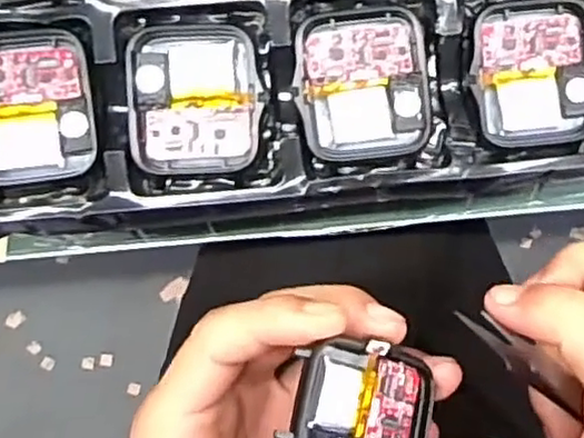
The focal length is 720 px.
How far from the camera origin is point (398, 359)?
0.213 metres

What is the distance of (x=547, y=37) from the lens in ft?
0.669

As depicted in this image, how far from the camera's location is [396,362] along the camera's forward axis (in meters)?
0.212

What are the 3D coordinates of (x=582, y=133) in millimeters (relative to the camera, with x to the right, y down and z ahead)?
(88, -26, 207)

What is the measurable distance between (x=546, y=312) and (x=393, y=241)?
45.4 centimetres

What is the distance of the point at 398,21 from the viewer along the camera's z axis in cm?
20.2

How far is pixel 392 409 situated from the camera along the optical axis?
0.209m

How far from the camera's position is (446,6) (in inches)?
8.04

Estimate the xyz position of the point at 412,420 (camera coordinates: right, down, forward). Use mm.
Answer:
(36, 60, 212)

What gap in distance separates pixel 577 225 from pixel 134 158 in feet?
2.928

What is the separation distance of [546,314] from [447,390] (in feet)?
0.156

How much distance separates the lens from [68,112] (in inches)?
8.31

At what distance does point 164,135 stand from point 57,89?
1.27 inches

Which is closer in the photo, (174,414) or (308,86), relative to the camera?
(308,86)

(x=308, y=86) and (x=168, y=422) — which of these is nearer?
(x=308, y=86)

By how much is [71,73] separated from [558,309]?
15.2 centimetres

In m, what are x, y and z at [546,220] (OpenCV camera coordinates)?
(0.361, 0.003, 0.979)

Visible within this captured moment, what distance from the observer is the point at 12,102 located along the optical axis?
0.696 feet

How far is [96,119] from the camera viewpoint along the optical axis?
210 mm

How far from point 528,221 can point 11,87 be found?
0.874 meters
